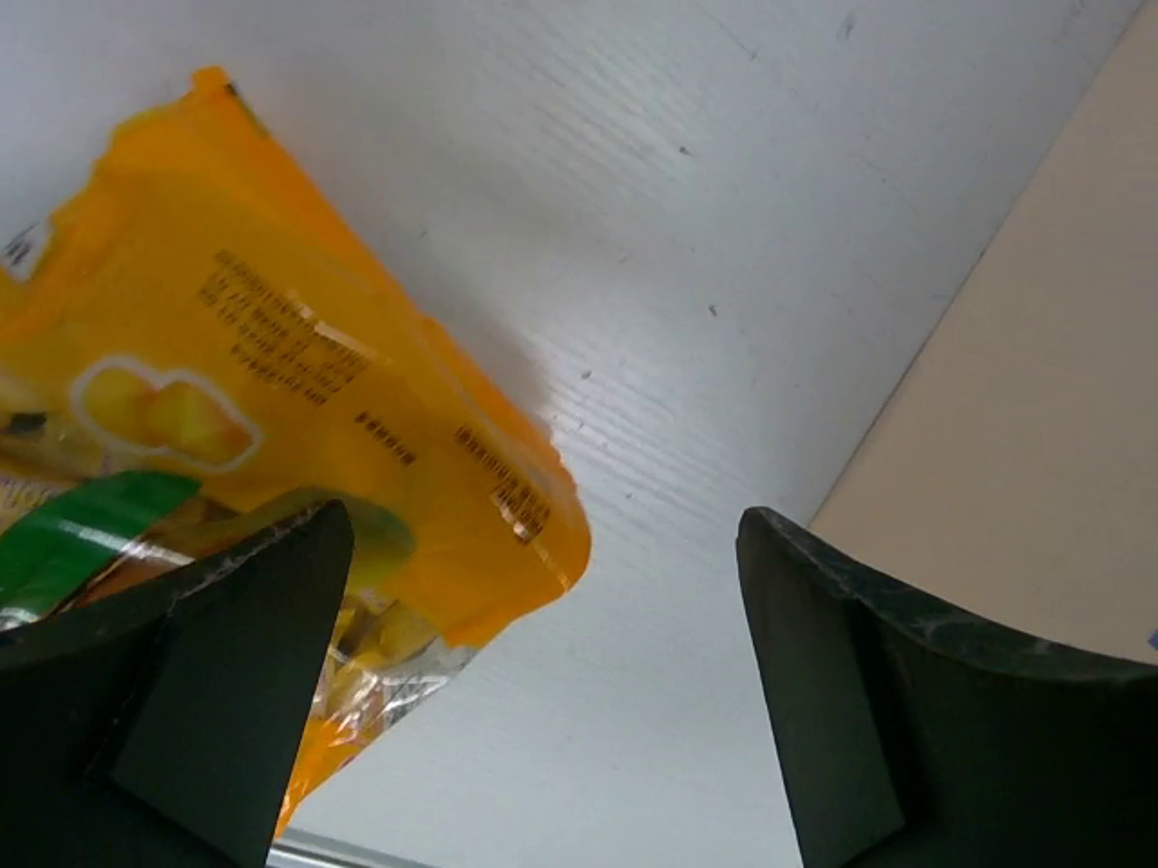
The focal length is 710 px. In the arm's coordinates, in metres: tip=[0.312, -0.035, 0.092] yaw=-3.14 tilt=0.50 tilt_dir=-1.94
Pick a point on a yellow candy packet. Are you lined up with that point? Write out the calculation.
Yellow candy packet: pixel (203, 326)
Where the gripper would land: (529, 485)
Offset right in the image: about -0.062 m
Offset up in the image: about 0.041 m
Image right, in the arm's axes = (cos(yaw), sin(yaw)) = (cos(-3.14), sin(-3.14)) = (-1.000, -0.002)
Image up, in the arm's axes = (-sin(yaw), cos(yaw)) = (0.002, -1.000)
Move = offset right * image right + offset up * image up = -0.062 * (-1.000, -0.002) + 0.041 * (0.002, -1.000) = (0.062, -0.041) m
Target = tip + move = (0.312, -0.035) + (0.062, -0.041) = (0.374, -0.076) m
Distance to move = sqrt(0.062^2 + (-0.041)^2) = 0.074 m
Lined up (within 0.02 m)? 0.074 >= 0.02, so no
